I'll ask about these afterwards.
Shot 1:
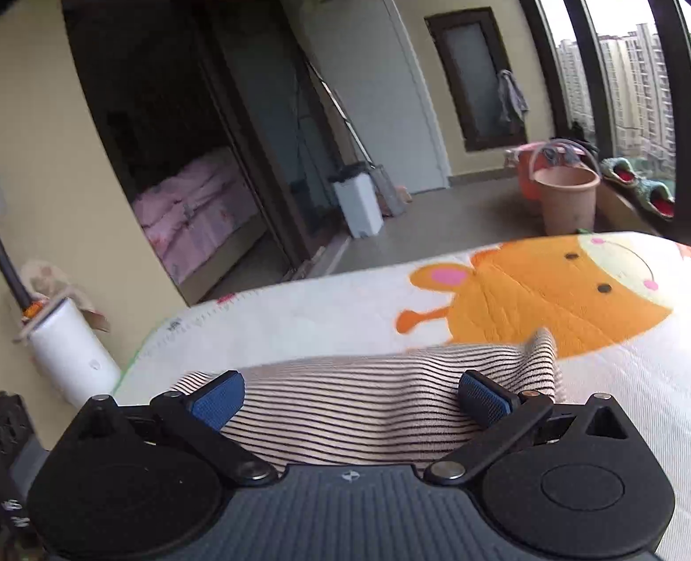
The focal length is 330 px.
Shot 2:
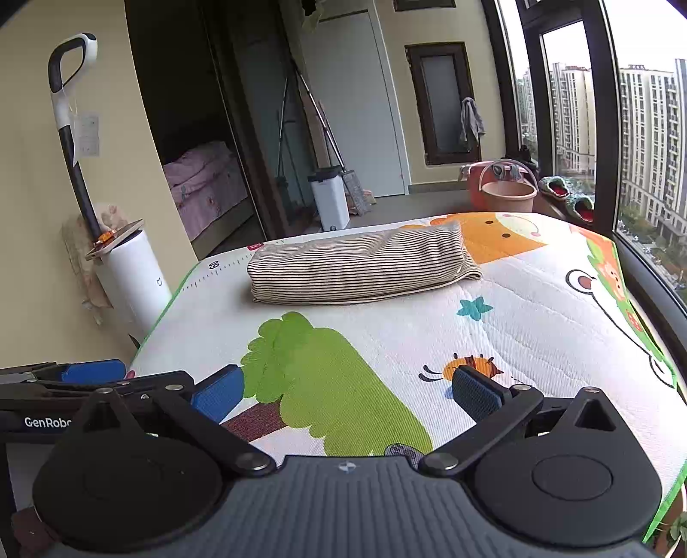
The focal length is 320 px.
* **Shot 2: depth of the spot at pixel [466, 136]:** 2.04 m
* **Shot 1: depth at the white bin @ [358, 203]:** 1.74 m
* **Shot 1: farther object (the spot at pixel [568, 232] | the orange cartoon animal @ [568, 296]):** The spot at pixel [568, 232]
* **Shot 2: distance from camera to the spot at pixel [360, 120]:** 2.13 m
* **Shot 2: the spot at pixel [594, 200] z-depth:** 0.92 m
